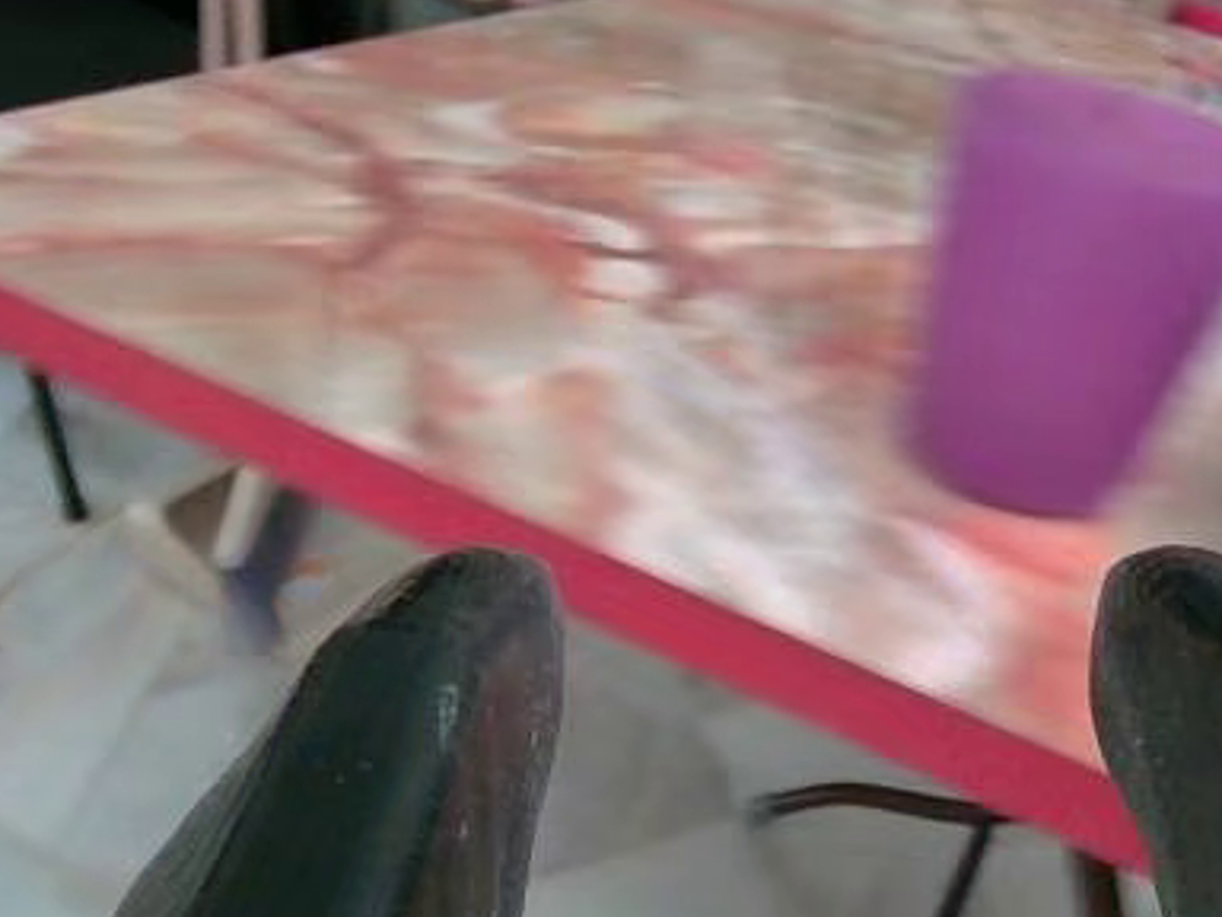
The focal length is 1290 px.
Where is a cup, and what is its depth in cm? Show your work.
Location: (1086, 291)
Endpoints: (933, 262), (1201, 340)
Apparent size = √((1201 − 933)² + (340 − 262)²) = 279 px
Physical size ≈ 5.8 cm
Depth = focal length × physical size / apparent size = 1290 × 5.8 / 279 = 26.8 cm
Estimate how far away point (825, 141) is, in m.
0.499
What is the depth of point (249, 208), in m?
0.345
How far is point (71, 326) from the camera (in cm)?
28.3
